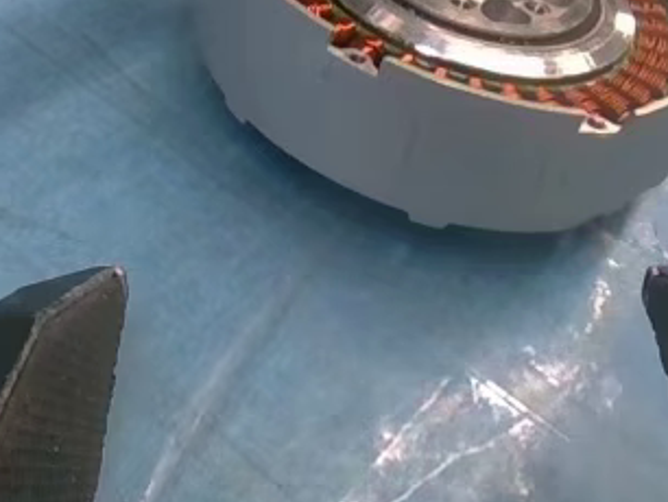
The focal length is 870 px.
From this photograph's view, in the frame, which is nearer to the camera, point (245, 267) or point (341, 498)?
point (341, 498)

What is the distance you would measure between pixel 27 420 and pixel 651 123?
9.4 cm

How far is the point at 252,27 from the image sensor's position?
12.5 centimetres

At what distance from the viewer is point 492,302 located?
137 millimetres

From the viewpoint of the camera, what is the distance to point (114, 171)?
0.449ft

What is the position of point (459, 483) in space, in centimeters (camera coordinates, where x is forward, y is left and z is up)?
(11.4, -1.6, -3.1)

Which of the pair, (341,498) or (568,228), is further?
(568,228)

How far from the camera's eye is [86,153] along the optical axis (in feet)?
0.451

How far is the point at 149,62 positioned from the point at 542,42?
70 mm

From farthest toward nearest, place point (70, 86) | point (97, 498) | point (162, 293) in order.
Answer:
point (70, 86)
point (162, 293)
point (97, 498)

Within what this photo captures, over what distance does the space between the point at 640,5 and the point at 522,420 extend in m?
0.080

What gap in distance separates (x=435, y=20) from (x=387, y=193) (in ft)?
0.091

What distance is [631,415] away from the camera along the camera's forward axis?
128mm

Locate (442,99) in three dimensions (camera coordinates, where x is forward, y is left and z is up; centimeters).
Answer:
(11.6, -1.4, 2.0)

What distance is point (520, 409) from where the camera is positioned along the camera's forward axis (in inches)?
4.90

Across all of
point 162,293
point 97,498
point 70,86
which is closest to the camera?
point 97,498

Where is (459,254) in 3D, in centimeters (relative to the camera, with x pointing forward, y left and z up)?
(14.3, -2.1, 0.0)

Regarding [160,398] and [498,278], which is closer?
[160,398]

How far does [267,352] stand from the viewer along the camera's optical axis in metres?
0.121

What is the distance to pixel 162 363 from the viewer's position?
0.380 ft

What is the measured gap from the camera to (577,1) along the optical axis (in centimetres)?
14.7

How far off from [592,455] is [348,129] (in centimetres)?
5.7

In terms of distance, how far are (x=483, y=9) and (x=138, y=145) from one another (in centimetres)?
6.0
